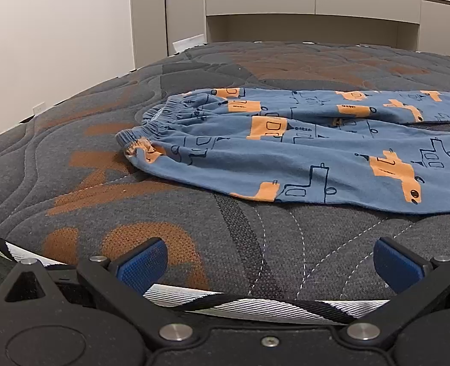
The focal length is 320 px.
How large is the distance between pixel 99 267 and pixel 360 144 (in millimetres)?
269

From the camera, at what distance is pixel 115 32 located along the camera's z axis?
1.72m

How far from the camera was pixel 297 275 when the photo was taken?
0.583ft

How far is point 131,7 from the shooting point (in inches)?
71.18

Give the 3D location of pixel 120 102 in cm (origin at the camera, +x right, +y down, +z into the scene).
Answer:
(-18.5, -13.6, 52.8)

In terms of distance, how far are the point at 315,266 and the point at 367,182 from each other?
3.50 inches

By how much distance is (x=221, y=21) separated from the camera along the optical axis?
192.2 cm

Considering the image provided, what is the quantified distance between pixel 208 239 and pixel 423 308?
0.489 ft

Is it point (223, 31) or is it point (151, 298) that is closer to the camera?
point (151, 298)

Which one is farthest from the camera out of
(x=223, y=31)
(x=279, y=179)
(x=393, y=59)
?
(x=223, y=31)

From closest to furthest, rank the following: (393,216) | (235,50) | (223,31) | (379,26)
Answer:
(393,216) → (235,50) → (379,26) → (223,31)

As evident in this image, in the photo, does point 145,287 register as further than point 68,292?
Yes

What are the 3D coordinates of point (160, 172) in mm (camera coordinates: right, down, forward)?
(-55, -9, 267)

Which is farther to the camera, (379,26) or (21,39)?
(379,26)

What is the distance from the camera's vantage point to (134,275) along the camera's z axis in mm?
118

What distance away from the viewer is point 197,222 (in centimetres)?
21.3

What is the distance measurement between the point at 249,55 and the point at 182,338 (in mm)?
989

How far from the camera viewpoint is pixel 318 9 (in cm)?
159.6

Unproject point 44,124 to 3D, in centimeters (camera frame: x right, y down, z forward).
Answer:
(-30.0, -8.9, 46.2)

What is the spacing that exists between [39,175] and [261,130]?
0.805 ft

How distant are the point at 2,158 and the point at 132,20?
6.029 ft

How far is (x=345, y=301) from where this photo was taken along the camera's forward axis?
0.15 metres

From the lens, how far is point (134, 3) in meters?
1.79
